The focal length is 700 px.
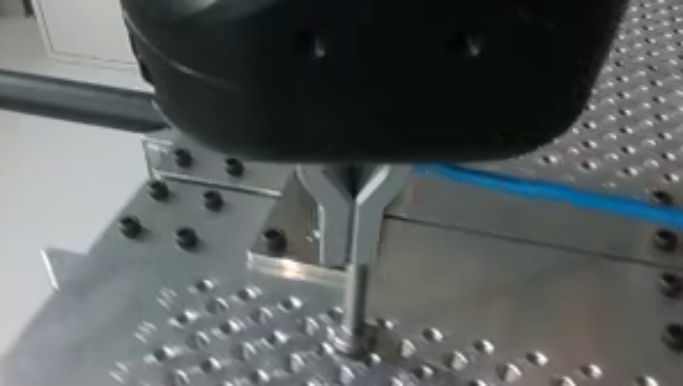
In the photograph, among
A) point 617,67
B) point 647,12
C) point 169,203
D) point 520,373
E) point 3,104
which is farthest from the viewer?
point 647,12

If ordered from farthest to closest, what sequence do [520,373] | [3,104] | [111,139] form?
1. [111,139]
2. [3,104]
3. [520,373]

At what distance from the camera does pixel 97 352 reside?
0.274 m

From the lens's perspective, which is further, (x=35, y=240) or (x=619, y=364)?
(x=35, y=240)

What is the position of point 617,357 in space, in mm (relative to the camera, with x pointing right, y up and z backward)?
(107, -64, -279)

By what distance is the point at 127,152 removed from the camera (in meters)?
1.578

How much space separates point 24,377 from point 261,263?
0.352ft

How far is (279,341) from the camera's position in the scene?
0.281 meters

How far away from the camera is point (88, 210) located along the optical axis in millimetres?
1436

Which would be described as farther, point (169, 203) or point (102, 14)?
point (102, 14)

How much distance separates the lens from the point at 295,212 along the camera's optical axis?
337 mm

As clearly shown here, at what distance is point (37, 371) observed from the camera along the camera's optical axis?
10.47 inches

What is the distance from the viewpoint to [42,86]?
0.491 meters

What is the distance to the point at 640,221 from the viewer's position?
0.345m

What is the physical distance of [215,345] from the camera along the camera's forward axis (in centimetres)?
27.7

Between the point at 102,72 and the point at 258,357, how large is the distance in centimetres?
170.5

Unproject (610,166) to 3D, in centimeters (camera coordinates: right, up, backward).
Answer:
(14.1, 1.4, -38.1)

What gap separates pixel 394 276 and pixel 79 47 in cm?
172.9

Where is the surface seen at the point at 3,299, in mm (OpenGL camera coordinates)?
(-627, -199, -1260)

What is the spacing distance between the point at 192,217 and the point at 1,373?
0.366 feet

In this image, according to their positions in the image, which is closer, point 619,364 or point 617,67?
point 619,364

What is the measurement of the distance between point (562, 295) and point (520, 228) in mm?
44

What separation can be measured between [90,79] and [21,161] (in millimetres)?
334
